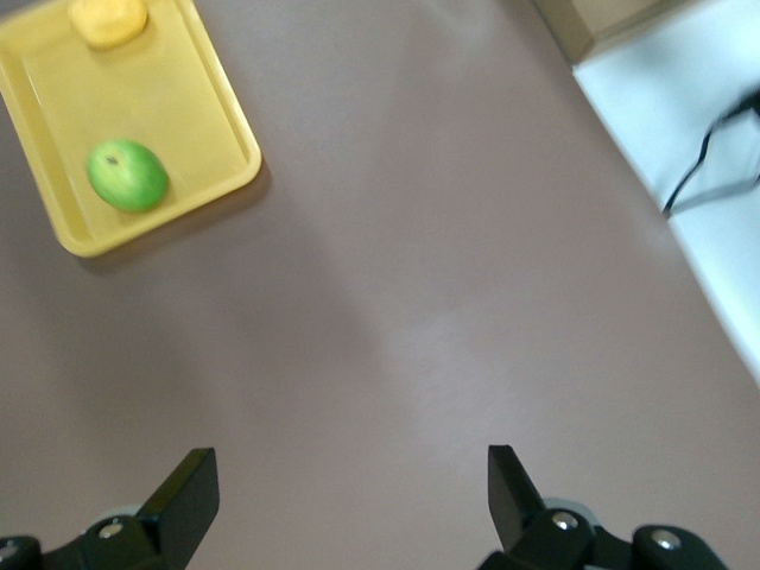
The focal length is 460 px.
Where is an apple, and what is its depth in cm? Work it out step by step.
Position in the image: (126, 176)
Opposite edges: (106, 202), (147, 148)
Apparent size = √((147 − 106)² + (202 − 148)²) = 68 px
Actual size ≈ 7.8 cm
Depth = focal length × actual size ÷ apparent size = 460 × 7.8 ÷ 68 = 52.8 cm
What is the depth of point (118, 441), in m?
0.54
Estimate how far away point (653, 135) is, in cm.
56.9
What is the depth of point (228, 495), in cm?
52.3
